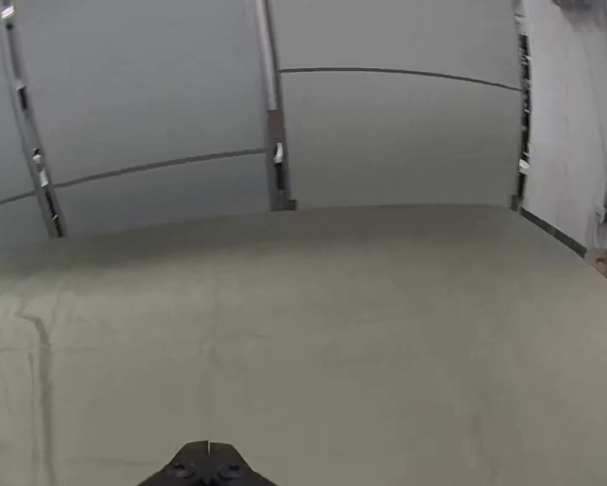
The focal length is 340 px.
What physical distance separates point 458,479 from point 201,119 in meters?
1.324

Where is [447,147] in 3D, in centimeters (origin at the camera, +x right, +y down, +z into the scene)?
(64.4, -42.4, 143.5)

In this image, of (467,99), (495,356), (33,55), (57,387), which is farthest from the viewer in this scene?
(467,99)

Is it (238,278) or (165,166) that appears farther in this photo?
(165,166)

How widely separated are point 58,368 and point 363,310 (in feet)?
1.621

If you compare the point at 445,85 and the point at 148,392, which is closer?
the point at 148,392

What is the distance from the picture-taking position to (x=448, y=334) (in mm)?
494

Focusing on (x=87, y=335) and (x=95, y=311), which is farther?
(x=95, y=311)

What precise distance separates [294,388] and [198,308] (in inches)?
9.45

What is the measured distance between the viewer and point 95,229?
1324mm

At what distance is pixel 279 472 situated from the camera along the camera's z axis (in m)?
0.293

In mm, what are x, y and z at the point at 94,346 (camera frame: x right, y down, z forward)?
(-327, 159, 453)

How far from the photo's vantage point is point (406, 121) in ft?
4.480

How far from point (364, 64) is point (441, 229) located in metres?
0.756

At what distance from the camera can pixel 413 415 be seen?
0.362 metres

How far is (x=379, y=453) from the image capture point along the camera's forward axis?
0.316 metres

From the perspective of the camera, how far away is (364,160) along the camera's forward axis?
1396 mm

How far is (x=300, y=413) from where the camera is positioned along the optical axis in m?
0.363

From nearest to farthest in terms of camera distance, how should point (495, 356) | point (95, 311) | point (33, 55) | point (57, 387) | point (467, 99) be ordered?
point (57, 387)
point (495, 356)
point (95, 311)
point (33, 55)
point (467, 99)

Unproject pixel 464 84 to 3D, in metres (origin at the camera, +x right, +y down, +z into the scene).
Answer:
(0.731, -0.691, 1.345)

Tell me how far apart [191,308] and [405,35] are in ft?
4.356

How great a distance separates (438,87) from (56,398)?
1607mm

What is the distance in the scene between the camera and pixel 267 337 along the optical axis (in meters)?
0.484
